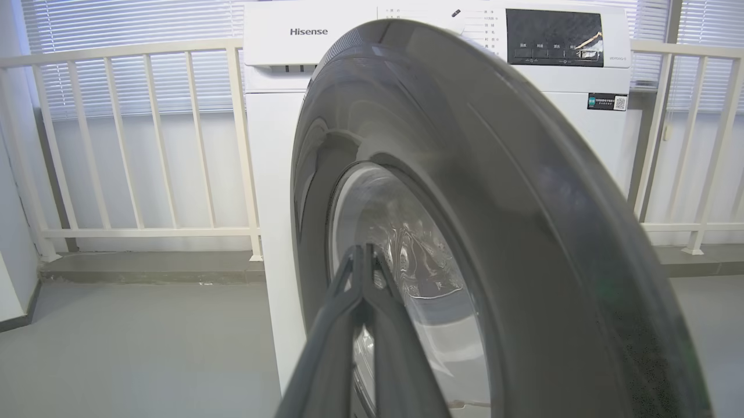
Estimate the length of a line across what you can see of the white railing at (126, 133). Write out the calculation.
Actual size ≈ 78.2 cm
Opposite edges: (119, 46), (135, 237)
Size in the image = sqrt((135 - 119)^2 + (237 - 46)^2) = 192 px
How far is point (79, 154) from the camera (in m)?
1.182
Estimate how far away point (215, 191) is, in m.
1.236
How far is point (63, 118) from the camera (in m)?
1.138
